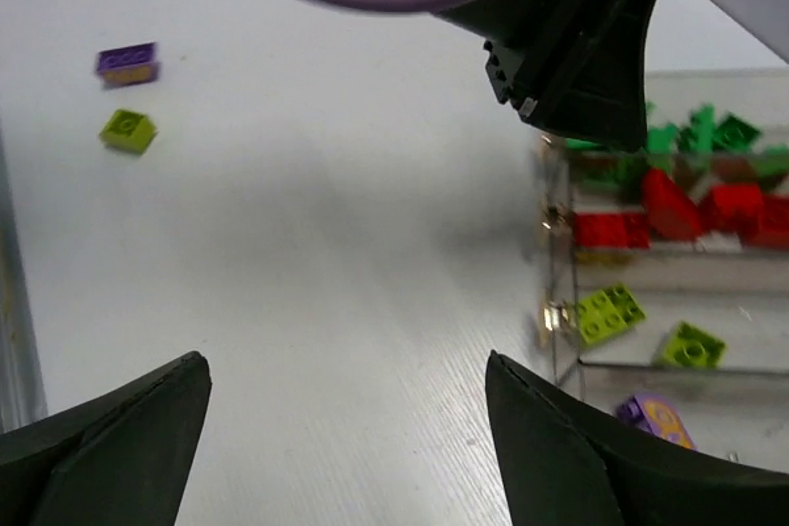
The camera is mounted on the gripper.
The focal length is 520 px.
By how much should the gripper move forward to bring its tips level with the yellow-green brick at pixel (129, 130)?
Still 14.2 inches.

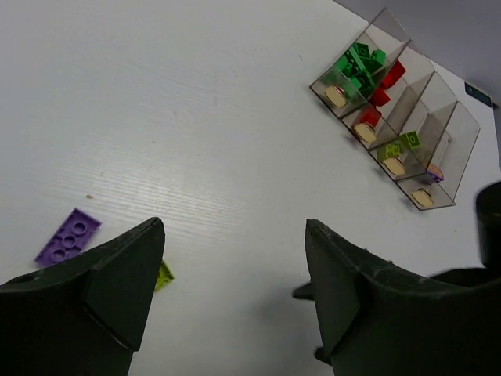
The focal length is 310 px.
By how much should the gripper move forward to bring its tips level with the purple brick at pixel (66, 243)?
Still 2.9 inches.

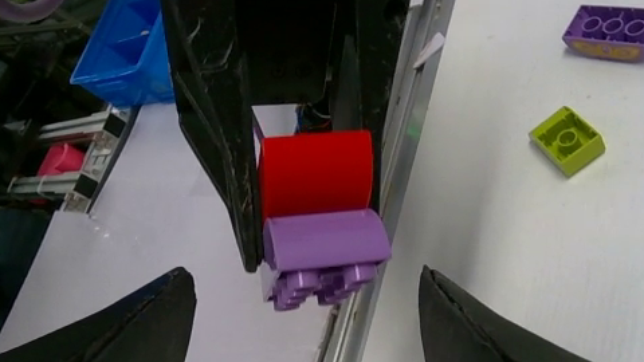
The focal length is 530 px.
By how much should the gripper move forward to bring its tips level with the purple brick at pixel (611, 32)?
Still 10.4 inches.

